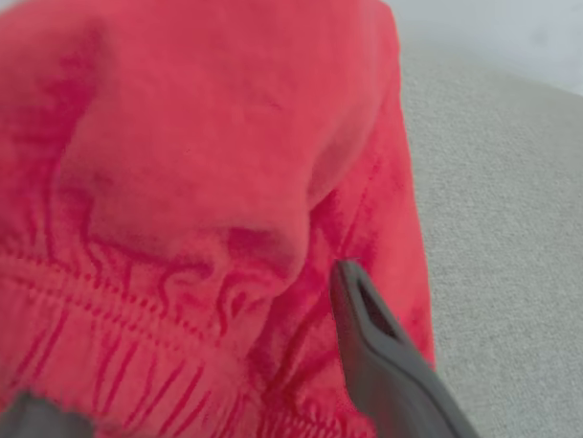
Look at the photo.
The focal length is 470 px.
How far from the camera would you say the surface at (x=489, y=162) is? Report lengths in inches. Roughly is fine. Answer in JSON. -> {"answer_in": 10}
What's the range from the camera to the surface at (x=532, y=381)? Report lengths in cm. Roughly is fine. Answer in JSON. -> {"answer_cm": 19}
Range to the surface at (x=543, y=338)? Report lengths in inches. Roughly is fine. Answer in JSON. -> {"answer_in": 8}
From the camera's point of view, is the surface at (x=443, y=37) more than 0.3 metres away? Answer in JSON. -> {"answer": true}
